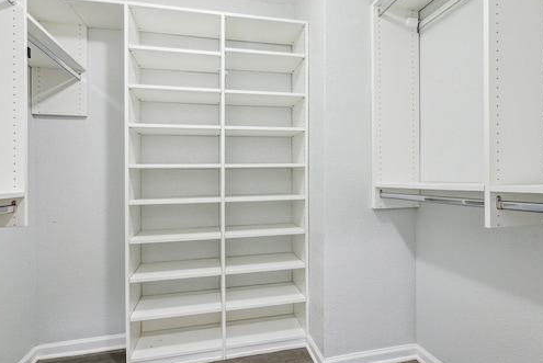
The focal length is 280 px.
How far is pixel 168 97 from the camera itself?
1.94 m

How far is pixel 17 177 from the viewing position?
1.17 meters

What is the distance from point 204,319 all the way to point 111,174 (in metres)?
1.26

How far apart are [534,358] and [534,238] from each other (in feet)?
1.67

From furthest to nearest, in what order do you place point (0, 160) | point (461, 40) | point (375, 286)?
point (375, 286)
point (461, 40)
point (0, 160)

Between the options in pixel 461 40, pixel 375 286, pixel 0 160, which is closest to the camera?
pixel 0 160

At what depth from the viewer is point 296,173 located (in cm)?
212

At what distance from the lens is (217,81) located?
2.14m

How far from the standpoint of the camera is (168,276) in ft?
5.76

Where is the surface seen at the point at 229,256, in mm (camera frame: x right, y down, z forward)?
(-317, 568, 2101)

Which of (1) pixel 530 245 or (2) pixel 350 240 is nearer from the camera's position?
(1) pixel 530 245

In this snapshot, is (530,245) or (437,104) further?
(437,104)

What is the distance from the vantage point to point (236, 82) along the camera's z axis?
2.15 m

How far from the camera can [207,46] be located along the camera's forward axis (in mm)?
2133

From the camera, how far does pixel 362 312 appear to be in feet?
5.80

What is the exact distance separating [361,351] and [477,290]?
785 mm

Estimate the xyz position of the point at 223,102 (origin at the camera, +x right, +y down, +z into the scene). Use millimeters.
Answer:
(-309, -500, 1790)

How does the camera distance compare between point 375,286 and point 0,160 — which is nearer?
point 0,160

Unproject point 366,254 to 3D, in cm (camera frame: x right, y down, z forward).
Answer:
(60, 47, 177)

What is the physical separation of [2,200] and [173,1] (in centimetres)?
171

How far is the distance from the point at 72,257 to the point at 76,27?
157 cm

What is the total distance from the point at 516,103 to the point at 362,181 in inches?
32.2

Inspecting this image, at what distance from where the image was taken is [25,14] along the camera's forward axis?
1.18 metres
